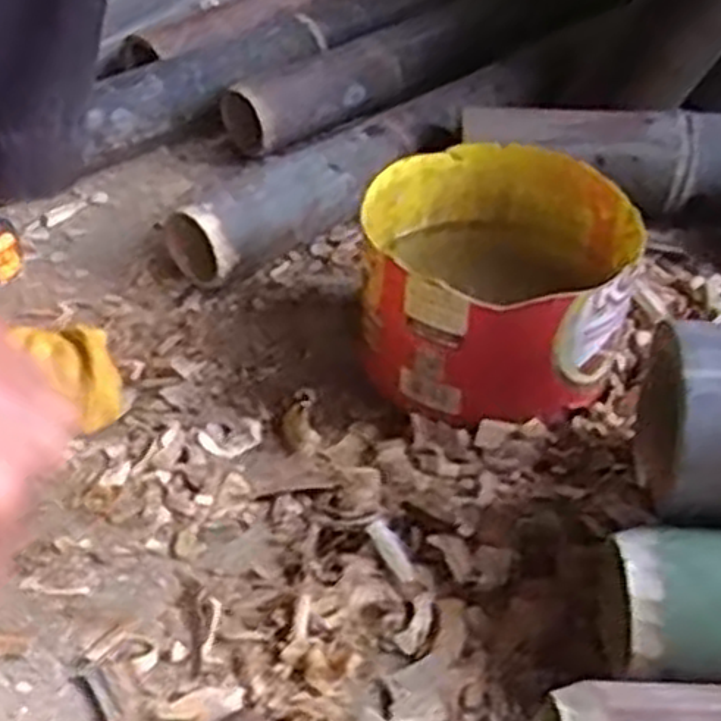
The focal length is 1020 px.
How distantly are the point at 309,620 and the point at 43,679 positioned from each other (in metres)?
0.115

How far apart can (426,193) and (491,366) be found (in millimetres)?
147

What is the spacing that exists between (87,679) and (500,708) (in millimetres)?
174

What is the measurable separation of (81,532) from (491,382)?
0.217 metres

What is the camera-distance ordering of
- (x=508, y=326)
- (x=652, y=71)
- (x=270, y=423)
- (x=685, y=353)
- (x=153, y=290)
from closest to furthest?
(x=685, y=353) < (x=508, y=326) < (x=270, y=423) < (x=153, y=290) < (x=652, y=71)

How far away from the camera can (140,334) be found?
625mm

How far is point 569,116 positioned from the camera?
681 mm

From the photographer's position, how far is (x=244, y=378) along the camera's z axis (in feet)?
1.938

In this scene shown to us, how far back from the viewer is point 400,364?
21.31 inches

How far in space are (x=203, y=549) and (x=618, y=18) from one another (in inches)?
24.03

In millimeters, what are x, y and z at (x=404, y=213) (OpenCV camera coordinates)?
(26, -87, 602)

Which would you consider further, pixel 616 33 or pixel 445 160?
pixel 616 33

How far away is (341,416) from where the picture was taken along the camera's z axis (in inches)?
22.29

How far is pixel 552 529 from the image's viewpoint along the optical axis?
465 mm

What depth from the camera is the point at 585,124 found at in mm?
674

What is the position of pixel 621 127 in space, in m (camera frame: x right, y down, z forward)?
(0.177, -0.158, 0.688)

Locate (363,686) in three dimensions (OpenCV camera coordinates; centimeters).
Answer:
(0.1, 13.6, 42.8)

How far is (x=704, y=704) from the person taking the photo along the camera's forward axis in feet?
1.131

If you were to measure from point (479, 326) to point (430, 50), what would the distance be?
1.429 ft

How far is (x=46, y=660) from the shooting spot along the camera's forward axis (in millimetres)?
443

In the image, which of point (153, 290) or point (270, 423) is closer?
point (270, 423)

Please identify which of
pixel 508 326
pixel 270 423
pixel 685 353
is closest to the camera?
pixel 685 353

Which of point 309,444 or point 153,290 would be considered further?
point 153,290
